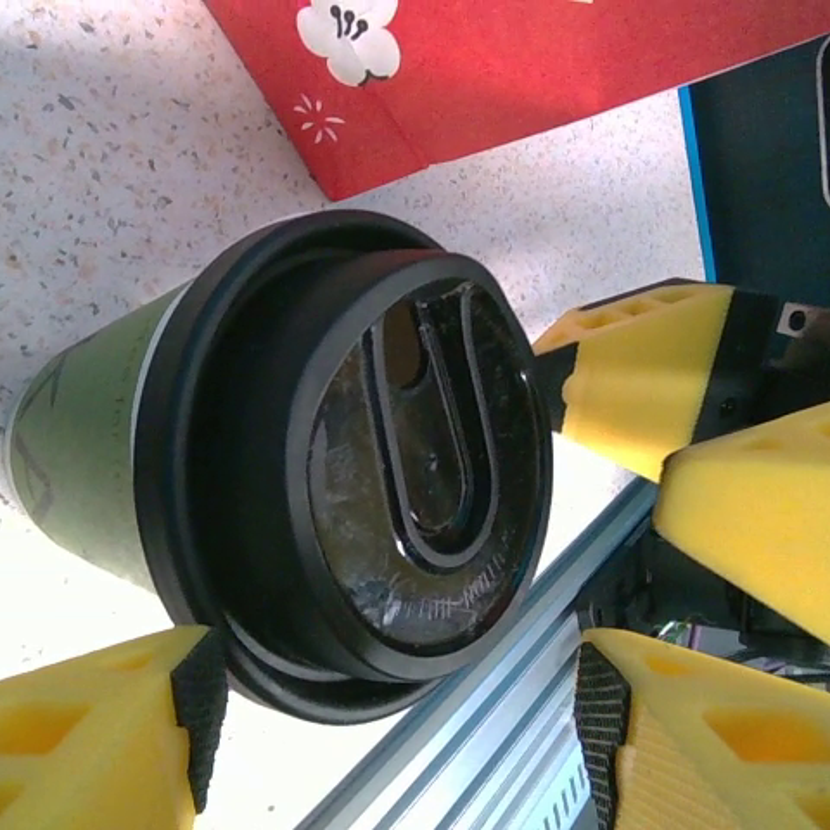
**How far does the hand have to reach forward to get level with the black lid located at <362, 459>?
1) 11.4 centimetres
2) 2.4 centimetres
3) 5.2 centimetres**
2

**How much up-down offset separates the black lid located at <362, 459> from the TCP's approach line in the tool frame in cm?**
1.8 centimetres up

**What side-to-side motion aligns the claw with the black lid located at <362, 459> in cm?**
0.6 centimetres left

